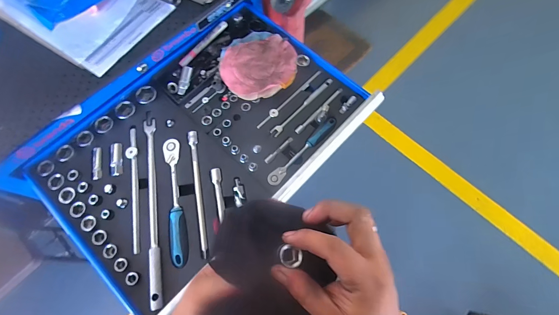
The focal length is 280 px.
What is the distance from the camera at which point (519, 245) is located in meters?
1.296

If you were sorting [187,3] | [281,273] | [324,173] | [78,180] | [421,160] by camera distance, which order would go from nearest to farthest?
1. [281,273]
2. [78,180]
3. [187,3]
4. [421,160]
5. [324,173]

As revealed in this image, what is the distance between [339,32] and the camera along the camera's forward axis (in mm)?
1593

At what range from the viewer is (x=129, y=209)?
52.4cm

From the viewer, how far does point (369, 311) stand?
22.0 centimetres

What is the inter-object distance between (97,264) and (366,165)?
55.68 inches

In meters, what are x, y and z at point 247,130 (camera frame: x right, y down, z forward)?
(-0.065, -0.055, 0.579)

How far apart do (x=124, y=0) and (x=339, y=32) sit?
4.186 ft

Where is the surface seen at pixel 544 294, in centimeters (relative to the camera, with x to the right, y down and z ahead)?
(113.6, 59.0, 121.5)

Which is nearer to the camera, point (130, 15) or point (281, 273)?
point (281, 273)

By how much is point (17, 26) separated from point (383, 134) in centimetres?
147.1

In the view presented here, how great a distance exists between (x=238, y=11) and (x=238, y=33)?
0.063 metres

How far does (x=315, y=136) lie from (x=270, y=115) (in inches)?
3.99

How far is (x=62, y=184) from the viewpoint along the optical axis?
1.744ft

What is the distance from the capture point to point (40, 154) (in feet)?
1.730

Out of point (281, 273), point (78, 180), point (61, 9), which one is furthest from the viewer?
point (78, 180)

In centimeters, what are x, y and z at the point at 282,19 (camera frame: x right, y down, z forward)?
(0.7, -36.4, 74.8)

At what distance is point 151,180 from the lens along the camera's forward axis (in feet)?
1.783

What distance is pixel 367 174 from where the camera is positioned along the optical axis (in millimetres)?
1632

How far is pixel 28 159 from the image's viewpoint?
51.4 centimetres

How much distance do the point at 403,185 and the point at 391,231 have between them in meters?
0.254

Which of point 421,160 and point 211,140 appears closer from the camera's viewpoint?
point 211,140

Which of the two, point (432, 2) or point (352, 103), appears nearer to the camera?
point (352, 103)
